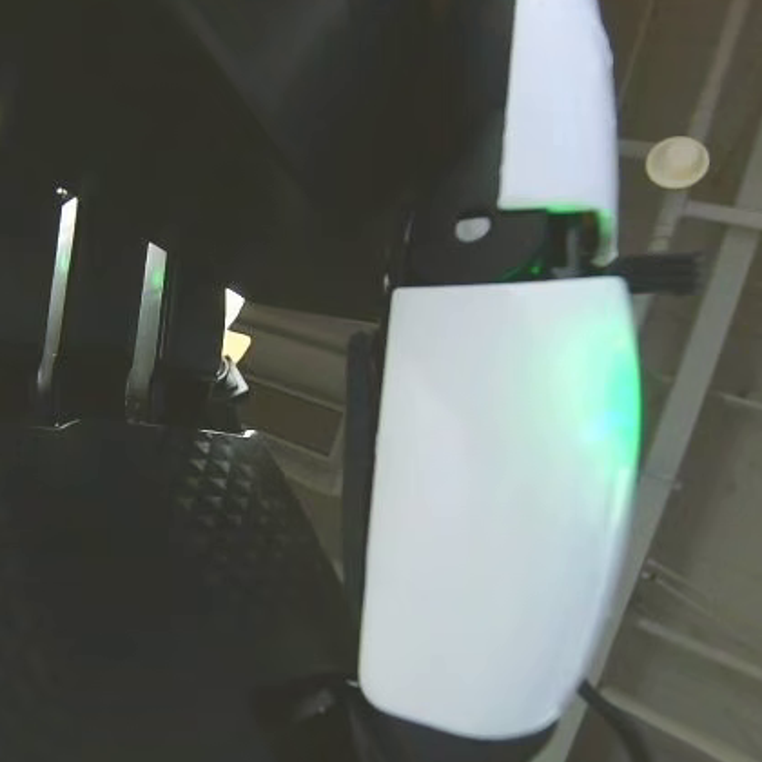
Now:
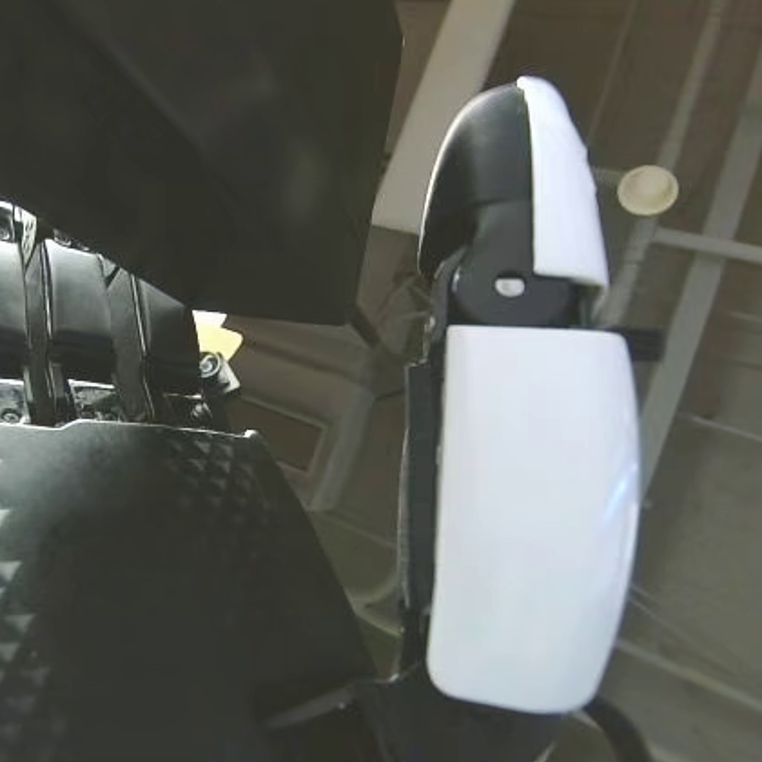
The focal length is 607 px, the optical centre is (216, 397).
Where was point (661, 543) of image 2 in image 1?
[691, 524]
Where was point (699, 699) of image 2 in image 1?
[730, 681]
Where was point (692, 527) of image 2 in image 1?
[724, 507]
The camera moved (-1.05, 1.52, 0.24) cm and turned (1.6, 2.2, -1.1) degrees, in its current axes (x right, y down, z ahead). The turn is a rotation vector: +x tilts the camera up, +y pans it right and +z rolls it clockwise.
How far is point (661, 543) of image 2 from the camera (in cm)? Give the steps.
In image 1: (691, 524)
Lens distortion: too large to triangulate
Estimated depth ≈ 213.7 cm
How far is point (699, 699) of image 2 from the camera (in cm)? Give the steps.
In image 1: (730, 681)
Lens distortion: too large to triangulate
Estimated depth ≈ 205.5 cm
